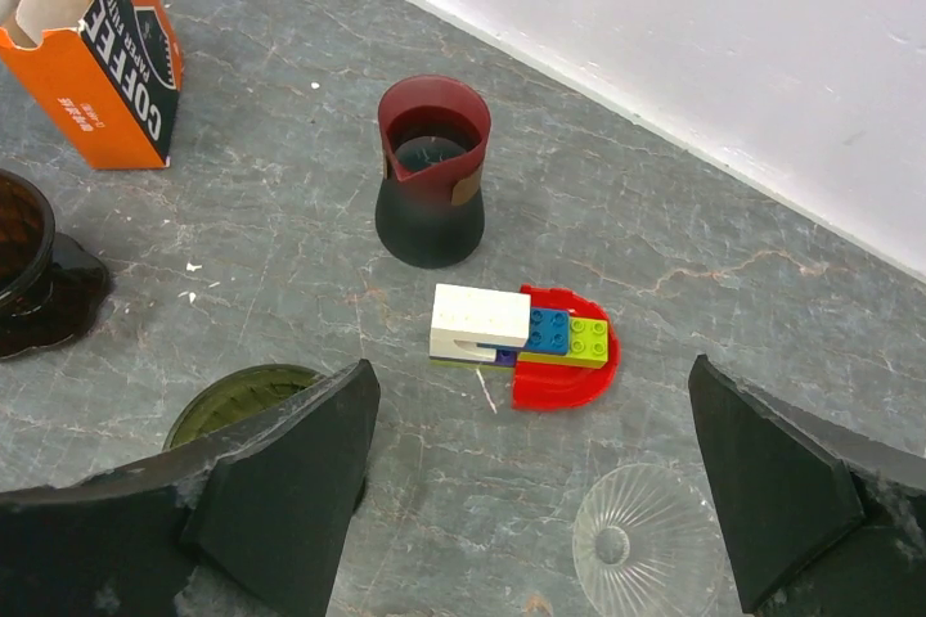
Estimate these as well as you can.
(1) What direction, left or right, puts the gripper in line with the filter located at (648, 552)?
Solution: Right.
(2) How far in the gripper's pointing direction does the filter located at (648, 552) lie beyond the fingertips?
Solution: 3.6cm.
